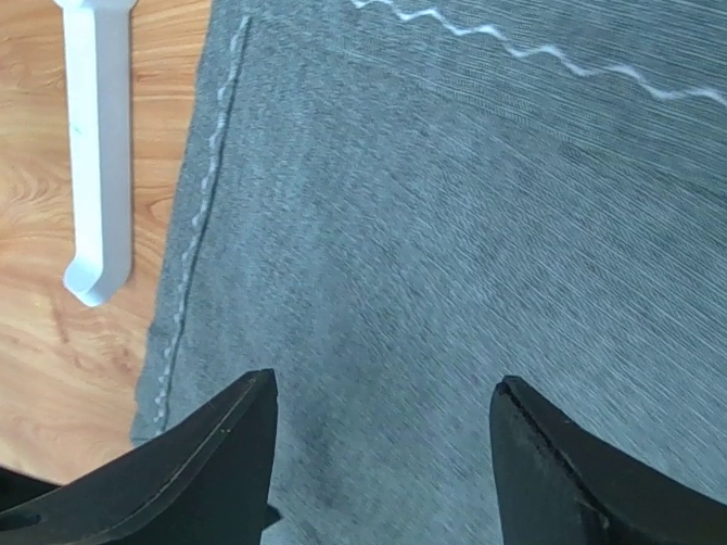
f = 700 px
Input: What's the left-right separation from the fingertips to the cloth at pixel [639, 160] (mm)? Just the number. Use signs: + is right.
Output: +71
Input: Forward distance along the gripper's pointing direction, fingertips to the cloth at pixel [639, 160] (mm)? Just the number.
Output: 71
